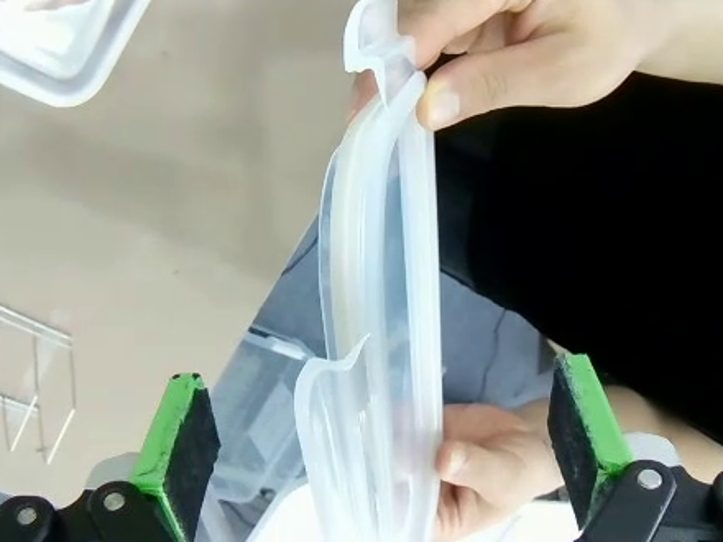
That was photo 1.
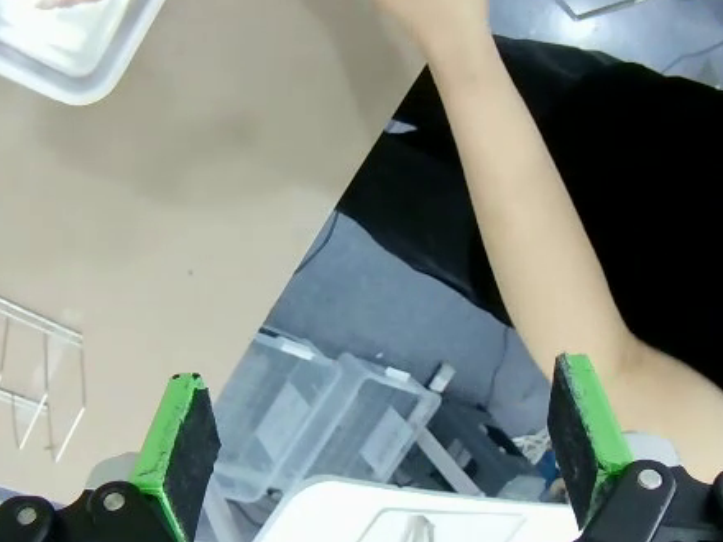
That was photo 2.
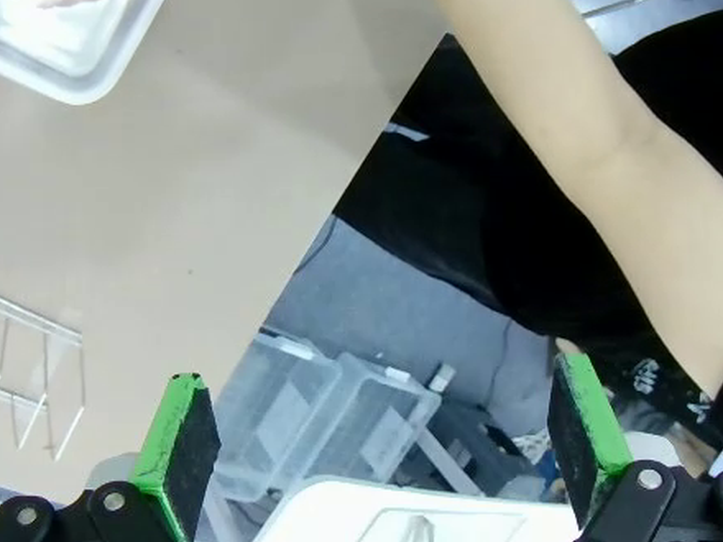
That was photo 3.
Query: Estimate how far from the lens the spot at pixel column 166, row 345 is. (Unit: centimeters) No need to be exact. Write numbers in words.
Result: Fifty-five centimetres.
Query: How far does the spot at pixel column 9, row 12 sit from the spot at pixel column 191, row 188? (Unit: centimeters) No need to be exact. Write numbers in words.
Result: Twenty-two centimetres.
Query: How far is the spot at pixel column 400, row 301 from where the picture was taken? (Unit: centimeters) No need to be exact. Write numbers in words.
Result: One hundred eighty-five centimetres.
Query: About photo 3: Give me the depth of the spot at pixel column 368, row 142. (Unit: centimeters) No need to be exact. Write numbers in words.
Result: Fifty-seven centimetres.
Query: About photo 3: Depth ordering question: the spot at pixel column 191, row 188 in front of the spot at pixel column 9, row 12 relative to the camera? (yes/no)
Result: No.
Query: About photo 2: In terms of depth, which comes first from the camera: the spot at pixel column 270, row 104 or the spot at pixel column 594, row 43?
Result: The spot at pixel column 270, row 104.
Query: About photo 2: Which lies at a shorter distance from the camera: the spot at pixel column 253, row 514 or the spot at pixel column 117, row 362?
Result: The spot at pixel column 117, row 362.
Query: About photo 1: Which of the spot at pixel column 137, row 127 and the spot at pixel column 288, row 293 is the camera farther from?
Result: The spot at pixel column 288, row 293.
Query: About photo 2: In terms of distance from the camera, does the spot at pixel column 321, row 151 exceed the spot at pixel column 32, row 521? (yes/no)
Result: Yes.
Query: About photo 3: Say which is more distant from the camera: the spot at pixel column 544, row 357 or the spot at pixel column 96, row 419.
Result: The spot at pixel column 544, row 357.
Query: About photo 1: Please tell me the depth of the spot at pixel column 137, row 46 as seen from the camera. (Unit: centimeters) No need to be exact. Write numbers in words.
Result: Forty-three centimetres.
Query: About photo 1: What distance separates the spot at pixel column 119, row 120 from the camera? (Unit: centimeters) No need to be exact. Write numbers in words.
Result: Forty-five centimetres.
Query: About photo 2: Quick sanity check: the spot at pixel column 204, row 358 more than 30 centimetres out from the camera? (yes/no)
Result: Yes.
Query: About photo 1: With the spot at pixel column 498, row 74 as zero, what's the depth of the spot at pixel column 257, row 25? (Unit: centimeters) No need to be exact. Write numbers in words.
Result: Twenty-eight centimetres.
